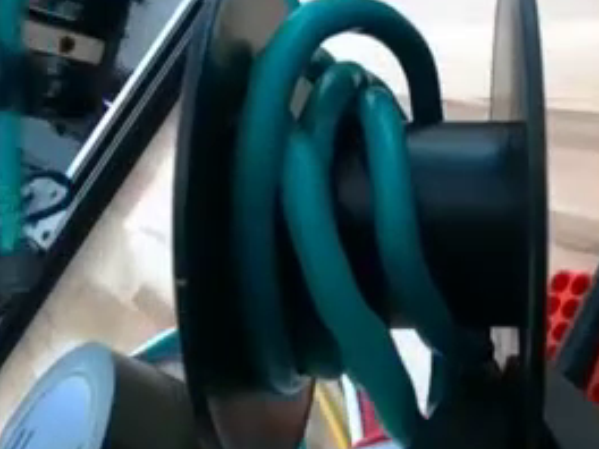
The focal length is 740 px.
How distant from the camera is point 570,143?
0.900ft

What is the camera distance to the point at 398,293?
0.290ft

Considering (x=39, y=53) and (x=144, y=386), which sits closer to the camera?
(x=39, y=53)

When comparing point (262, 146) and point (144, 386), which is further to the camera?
point (144, 386)

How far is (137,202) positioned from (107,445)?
36.0 centimetres

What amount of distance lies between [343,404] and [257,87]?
0.226 metres

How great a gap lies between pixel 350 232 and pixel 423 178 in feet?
0.042

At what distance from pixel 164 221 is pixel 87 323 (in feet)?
0.302

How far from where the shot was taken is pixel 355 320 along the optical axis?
8.4cm

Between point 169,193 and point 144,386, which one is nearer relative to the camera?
point 144,386

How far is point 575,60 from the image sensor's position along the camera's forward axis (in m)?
0.298

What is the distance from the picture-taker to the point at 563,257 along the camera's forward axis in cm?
24.7

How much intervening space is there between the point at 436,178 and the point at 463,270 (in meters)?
0.013

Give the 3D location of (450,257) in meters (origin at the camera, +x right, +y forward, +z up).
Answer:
(0.019, 0.091, -0.004)

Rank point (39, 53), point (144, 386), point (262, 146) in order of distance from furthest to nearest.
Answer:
point (144, 386)
point (39, 53)
point (262, 146)

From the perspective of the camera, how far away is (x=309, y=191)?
0.278 feet

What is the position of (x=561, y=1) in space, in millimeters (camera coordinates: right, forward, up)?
(121, 328, 104)

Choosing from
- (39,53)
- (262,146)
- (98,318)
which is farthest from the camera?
(98,318)

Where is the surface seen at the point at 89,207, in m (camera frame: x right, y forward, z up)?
(-0.171, 0.664, 0.013)

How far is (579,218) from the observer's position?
0.251 m

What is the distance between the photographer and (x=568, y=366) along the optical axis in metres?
0.196

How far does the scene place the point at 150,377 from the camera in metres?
0.308

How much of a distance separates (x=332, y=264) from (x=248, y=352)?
0.015 metres
